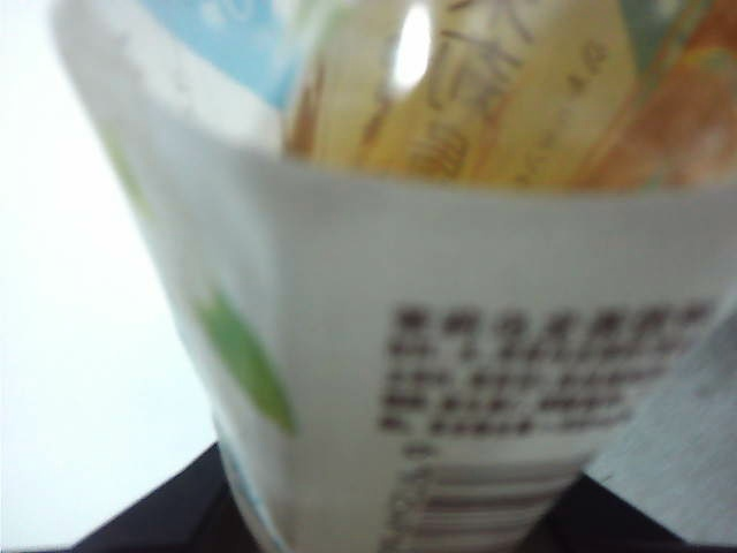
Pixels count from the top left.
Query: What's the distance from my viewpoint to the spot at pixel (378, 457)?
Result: 3.0 inches.
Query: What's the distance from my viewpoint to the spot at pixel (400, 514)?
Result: 2.6 inches.
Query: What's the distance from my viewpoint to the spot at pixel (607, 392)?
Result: 6.4 inches.
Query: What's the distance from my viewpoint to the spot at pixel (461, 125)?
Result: 7.7 inches.
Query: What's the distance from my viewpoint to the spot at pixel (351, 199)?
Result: 5.5 inches.
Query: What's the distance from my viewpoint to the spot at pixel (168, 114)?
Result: 7.7 inches.
